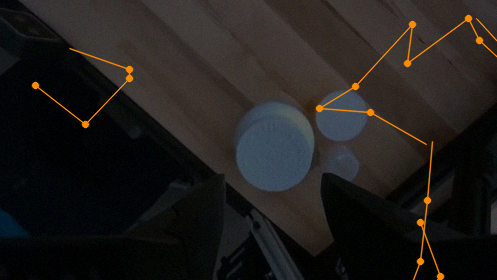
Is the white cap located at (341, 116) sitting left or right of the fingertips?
right
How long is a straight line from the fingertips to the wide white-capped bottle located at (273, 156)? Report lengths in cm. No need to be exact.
6
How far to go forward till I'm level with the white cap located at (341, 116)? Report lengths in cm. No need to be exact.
12
